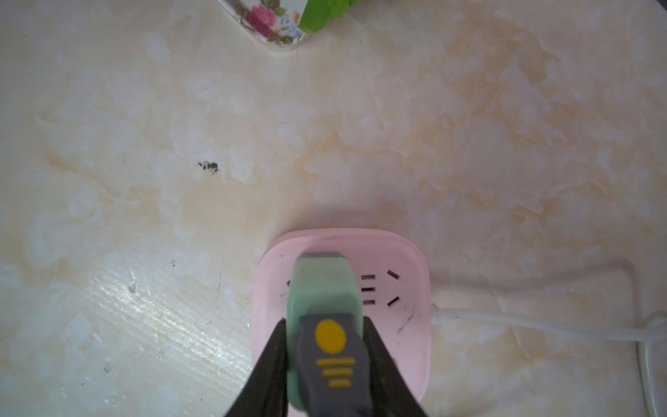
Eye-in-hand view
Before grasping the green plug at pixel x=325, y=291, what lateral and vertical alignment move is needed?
0.001 m left; 0.027 m up.
